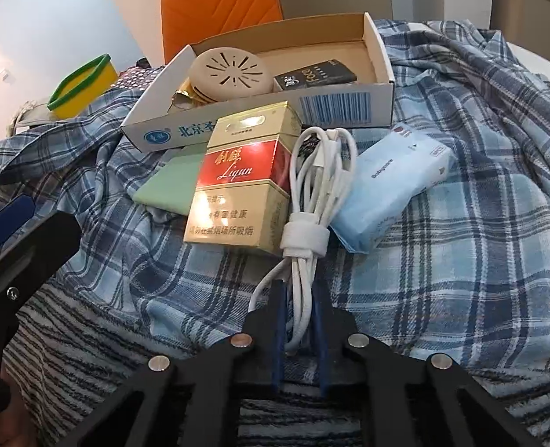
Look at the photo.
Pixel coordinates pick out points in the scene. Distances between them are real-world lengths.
The Euclidean distance from the point at (189, 137) to the point at (139, 256) measures 0.11 meters.
The point at (247, 310) sits 0.14 meters from the camera.
Depth-wise, of the point at (205, 224) and the point at (213, 364), the nearer is the point at (213, 364).
The actual distance between the point at (247, 310) and the point at (213, 364) is close to 0.07 meters.
The distance between the lens and the point at (139, 256) is 0.16 meters.
Along the camera's viewing axis, the point at (482, 60) is 0.15 meters out.
From the viewpoint of this photo, the point at (140, 126) is 0.21 meters away.
The distance from the camera to the point at (189, 137) is 0.22 meters.
